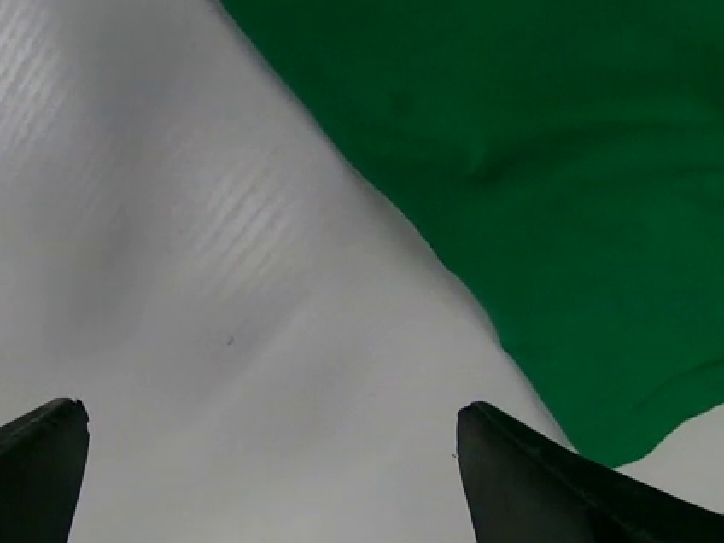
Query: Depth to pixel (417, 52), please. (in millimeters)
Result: 165
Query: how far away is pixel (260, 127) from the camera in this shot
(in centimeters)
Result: 16.8
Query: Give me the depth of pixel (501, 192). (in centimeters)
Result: 18.7
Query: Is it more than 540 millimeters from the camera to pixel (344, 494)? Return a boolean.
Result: false
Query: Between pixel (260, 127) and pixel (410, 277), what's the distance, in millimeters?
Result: 64
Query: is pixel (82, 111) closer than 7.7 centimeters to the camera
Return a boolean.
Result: false
